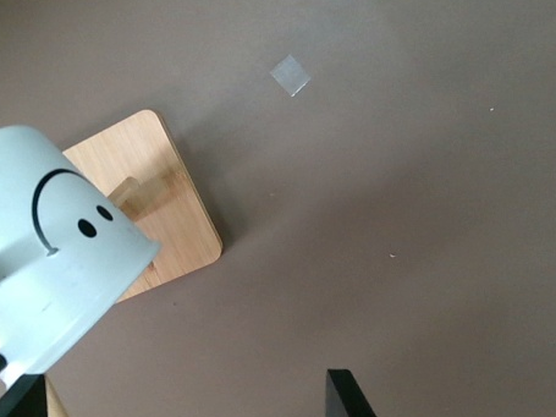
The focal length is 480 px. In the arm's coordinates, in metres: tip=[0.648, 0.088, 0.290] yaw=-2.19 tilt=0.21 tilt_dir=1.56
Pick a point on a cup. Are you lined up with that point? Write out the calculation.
Cup: pixel (32, 252)
Spot straight below the gripper: (262, 203)
Gap right in the image ≈ -0.066 m
Gap up in the image ≈ 0.039 m, after correcting for the viewing angle (in raw pixels, the point is below the landing spot)
Image right, in the arm's axes = (cos(yaw), sin(yaw)) = (cos(-2.19), sin(-2.19)) = (-0.580, -0.814)
Image up, in the arm's axes = (-sin(yaw), cos(yaw)) = (0.814, -0.580)
Move = gap right * image right + gap up * image up = -0.066 * (-0.580, -0.814) + 0.039 * (0.814, -0.580) = (0.070, 0.031) m
Goal = tip + move = (0.648, 0.088) + (0.070, 0.031) = (0.718, 0.119) m
Length of the move = sqrt(0.070^2 + 0.031^2) = 0.077 m
Lined up (within 0.02 m)? 0.077 >= 0.02, so no
